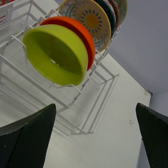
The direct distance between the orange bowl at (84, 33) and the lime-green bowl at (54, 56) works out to 7.9 centimeters.
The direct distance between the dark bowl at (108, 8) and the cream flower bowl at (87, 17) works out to 6.2 centimeters.
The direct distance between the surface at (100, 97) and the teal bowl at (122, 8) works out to 37.4 centimeters.
